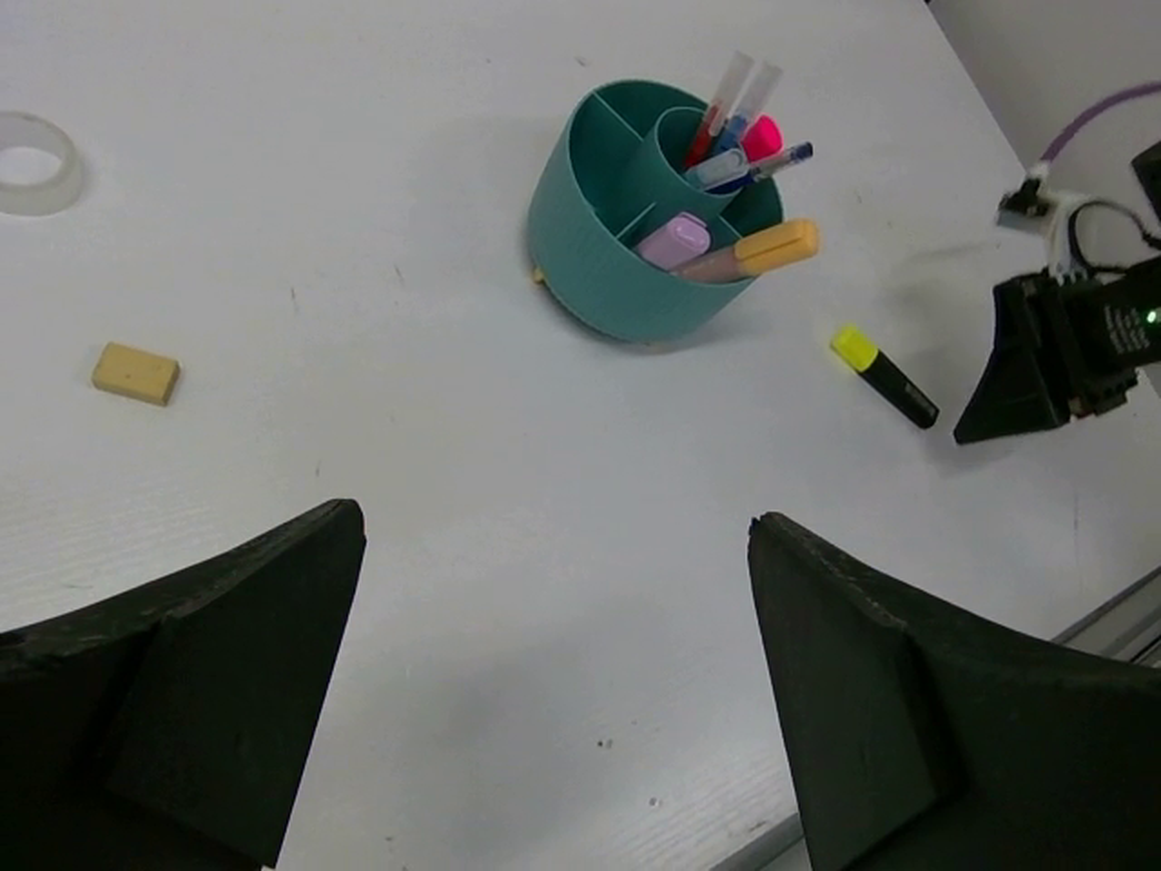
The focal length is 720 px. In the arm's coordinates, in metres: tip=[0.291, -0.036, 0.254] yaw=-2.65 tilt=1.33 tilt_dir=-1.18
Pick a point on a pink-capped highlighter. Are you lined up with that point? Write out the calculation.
Pink-capped highlighter: at (762, 137)
Where the gripper would land if lowered vertically: (388, 661)
Offset right in the picture ≈ 0.160 m
Offset up in the picture ≈ 0.284 m
Picture right, in the arm's axes = (cos(yaw), sin(yaw)) = (cos(-2.65), sin(-2.65)) = (-0.882, -0.472)
Picture up, in the arm's axes = (-sin(yaw), cos(yaw)) = (0.472, -0.882)
Move = offset right × picture right + offset up × picture up = 0.160 × (-0.882, -0.472) + 0.284 × (0.472, -0.882) = (-0.007, -0.326) m
New position = tip + move = (0.291, -0.036) + (-0.007, -0.326) = (0.284, -0.362) m
Length of the move = √((-0.007)² + (-0.326)²) = 0.326 m
Lined up (within 0.02 m)? 0.326 ≥ 0.02, so no
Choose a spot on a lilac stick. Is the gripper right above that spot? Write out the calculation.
Lilac stick: at (672, 238)
Where the gripper would land if lowered vertically: (388, 661)
Offset right in the picture ≈ 0.096 m
Offset up in the picture ≈ 0.190 m
Picture right, in the arm's axes = (cos(yaw), sin(yaw)) = (cos(-2.65), sin(-2.65)) = (-0.882, -0.472)
Picture up, in the arm's axes = (-sin(yaw), cos(yaw)) = (0.472, -0.882)
Move = offset right × picture right + offset up × picture up = 0.096 × (-0.882, -0.472) + 0.190 × (0.472, -0.882) = (0.005, -0.213) m
New position = tip + move = (0.291, -0.036) + (0.005, -0.213) = (0.296, -0.249) m
Length of the move = √(0.005² + (-0.213)²) = 0.213 m
Lined up (within 0.02 m)? 0.213 ≥ 0.02, so no
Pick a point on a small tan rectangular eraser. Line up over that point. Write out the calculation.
Small tan rectangular eraser: at (136, 372)
Where the gripper would land if lowered vertically: (388, 661)
Offset right in the picture ≈ -0.140 m
Offset up in the picture ≈ 0.127 m
Picture right, in the arm's axes = (cos(yaw), sin(yaw)) = (cos(-2.65), sin(-2.65)) = (-0.882, -0.472)
Picture up, in the arm's axes = (-sin(yaw), cos(yaw)) = (0.472, -0.882)
Move = offset right × picture right + offset up × picture up = -0.140 × (-0.882, -0.472) + 0.127 × (0.472, -0.882) = (0.183, -0.046) m
New position = tip + move = (0.291, -0.036) + (0.183, -0.046) = (0.474, -0.082) m
Length of the move = √(0.183² + (-0.046)²) = 0.189 m
Lined up before moving (within 0.02 m)? 0.189 ≥ 0.02, so no
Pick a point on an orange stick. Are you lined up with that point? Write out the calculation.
Orange stick: at (771, 249)
Where the gripper would land if lowered vertically: (388, 661)
Offset right in the picture ≈ 0.169 m
Offset up in the picture ≈ 0.218 m
Picture right, in the arm's axes = (cos(yaw), sin(yaw)) = (cos(-2.65), sin(-2.65)) = (-0.882, -0.472)
Picture up, in the arm's axes = (-sin(yaw), cos(yaw)) = (0.472, -0.882)
Move = offset right × picture right + offset up × picture up = 0.169 × (-0.882, -0.472) + 0.218 × (0.472, -0.882) = (-0.046, -0.272) m
New position = tip + move = (0.291, -0.036) + (-0.046, -0.272) = (0.245, -0.308) m
Length of the move = √((-0.046)² + (-0.272)²) = 0.276 m
Lined up (within 0.02 m)? 0.276 ≥ 0.02, so no
